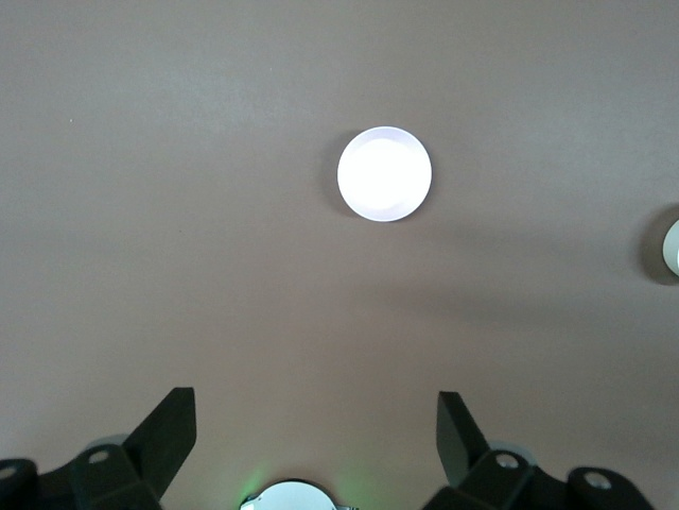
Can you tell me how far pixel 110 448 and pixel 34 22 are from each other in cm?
65.7

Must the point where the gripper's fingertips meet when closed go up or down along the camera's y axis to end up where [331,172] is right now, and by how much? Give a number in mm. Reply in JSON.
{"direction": "up", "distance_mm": 184}

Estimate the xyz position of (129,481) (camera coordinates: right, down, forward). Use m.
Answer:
(-0.049, 0.051, 0.094)

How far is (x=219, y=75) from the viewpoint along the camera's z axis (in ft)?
1.79

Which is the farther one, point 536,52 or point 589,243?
point 589,243

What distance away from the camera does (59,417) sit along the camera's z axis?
68.9 centimetres

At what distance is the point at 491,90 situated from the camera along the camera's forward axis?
542mm

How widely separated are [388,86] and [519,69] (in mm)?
171

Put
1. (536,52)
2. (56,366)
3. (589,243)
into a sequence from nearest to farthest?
(536,52)
(589,243)
(56,366)

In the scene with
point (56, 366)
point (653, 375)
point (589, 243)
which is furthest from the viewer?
point (56, 366)

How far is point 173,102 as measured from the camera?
557 mm

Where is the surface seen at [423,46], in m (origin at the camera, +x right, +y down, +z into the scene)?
(0.105, -0.277, 0.531)

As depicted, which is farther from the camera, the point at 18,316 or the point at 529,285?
the point at 18,316

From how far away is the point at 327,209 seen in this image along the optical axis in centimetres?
58.8

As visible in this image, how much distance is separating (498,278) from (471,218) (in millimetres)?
100

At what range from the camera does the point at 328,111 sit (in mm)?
555

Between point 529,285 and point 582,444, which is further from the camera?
point 582,444

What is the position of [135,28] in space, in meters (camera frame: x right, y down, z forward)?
(-0.273, -0.304, 0.535)

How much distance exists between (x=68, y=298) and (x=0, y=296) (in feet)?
0.35

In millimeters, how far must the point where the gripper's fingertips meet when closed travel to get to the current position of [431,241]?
460

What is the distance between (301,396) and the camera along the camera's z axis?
0.66 meters

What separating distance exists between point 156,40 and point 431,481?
788 mm

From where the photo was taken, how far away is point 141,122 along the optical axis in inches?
22.26

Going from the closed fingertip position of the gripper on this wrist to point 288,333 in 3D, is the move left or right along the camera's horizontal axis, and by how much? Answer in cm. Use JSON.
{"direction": "left", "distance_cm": 7.4}

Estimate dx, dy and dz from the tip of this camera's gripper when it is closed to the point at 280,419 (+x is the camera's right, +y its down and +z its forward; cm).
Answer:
(-9.2, 19.9, 50.9)

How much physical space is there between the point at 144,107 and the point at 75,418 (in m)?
0.52

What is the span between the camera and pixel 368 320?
0.62m
